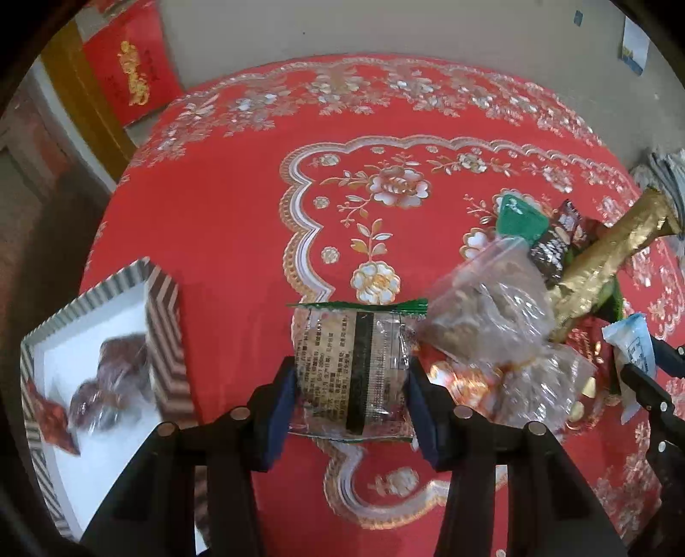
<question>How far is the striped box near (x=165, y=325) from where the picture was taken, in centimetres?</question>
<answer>11.9 cm.</answer>
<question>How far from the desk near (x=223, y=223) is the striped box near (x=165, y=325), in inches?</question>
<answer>3.4 in.</answer>
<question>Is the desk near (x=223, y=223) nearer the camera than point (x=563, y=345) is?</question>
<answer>No.</answer>
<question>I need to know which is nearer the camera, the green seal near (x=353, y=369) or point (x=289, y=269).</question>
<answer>The green seal near (x=353, y=369).</answer>
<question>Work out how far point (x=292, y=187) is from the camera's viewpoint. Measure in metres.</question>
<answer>0.181 m.</answer>
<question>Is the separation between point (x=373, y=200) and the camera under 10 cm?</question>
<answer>No.</answer>
